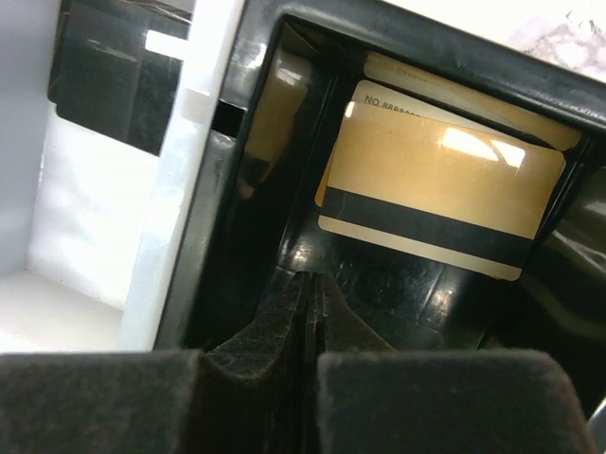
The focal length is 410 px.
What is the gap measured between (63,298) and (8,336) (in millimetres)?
30

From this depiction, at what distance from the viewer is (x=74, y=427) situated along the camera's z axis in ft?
0.103

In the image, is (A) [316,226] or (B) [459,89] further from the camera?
(A) [316,226]

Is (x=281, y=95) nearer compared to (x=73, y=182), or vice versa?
(x=281, y=95)

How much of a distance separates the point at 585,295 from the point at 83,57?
0.682ft

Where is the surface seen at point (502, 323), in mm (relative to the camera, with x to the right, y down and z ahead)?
(81, 39, 161)

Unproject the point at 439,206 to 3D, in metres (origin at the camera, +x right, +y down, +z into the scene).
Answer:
(0.055, -0.008, 0.162)

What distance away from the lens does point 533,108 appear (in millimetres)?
83

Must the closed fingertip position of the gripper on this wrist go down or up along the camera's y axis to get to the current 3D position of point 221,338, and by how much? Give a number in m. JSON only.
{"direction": "down", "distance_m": 0.020}

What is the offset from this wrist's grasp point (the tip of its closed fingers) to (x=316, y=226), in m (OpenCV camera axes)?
(0.002, -0.020, 0.028)

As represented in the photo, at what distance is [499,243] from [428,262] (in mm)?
29

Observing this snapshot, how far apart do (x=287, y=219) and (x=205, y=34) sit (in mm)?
93

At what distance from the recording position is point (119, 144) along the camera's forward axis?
190 millimetres

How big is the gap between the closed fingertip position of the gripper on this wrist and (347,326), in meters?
0.058

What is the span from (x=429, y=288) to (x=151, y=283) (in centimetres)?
11.2

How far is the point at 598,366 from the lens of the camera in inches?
3.76

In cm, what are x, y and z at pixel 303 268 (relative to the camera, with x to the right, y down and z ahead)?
(0.1, 1.8, 18.3)

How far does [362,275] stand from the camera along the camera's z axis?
0.178 meters

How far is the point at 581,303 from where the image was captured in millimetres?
113

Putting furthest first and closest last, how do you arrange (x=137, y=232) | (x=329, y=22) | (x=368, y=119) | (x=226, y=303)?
(x=137, y=232)
(x=368, y=119)
(x=226, y=303)
(x=329, y=22)

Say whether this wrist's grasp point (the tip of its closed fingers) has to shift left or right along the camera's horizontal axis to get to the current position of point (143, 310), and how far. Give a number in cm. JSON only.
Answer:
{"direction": "left", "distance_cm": 4.8}

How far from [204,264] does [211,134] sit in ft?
0.110

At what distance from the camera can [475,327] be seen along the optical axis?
0.563ft

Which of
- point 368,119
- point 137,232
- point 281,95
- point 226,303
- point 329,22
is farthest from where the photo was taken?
point 137,232

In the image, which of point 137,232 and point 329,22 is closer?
point 329,22

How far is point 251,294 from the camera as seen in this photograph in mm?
167

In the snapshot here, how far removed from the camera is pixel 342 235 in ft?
0.576
